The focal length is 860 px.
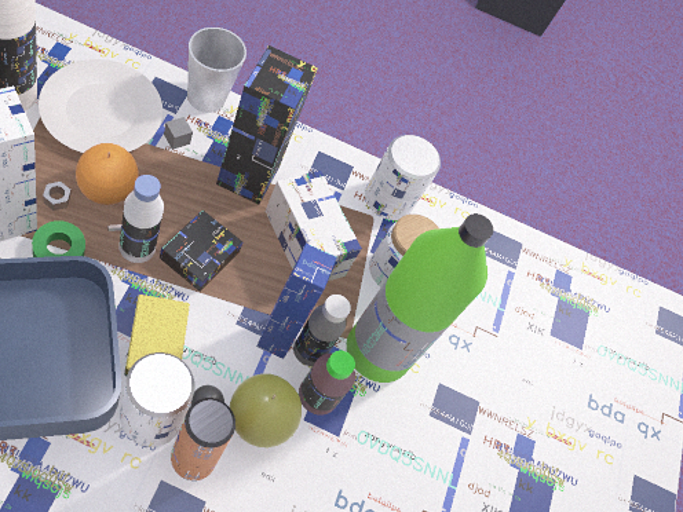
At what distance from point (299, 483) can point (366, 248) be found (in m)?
0.346

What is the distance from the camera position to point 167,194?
115.2cm

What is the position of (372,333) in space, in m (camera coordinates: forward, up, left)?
(1.034, -0.092, -0.036)

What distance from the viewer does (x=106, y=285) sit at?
3.349 ft

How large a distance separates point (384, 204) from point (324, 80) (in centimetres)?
125.1

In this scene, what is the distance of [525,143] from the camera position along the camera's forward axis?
247.0cm

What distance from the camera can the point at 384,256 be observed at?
1.129 metres

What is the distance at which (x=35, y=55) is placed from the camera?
1.092 metres

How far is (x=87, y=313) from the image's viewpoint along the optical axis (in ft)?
3.388

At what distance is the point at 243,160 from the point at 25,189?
11.26 inches

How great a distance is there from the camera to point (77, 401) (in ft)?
3.204

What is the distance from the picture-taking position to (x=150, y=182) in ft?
3.225

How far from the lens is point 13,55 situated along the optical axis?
41.32 inches

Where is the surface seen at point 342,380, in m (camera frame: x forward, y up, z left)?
(0.992, -0.142, 0.000)

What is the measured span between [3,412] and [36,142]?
15.17 inches

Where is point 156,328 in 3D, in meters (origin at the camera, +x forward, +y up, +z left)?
(1.024, -0.088, 0.223)
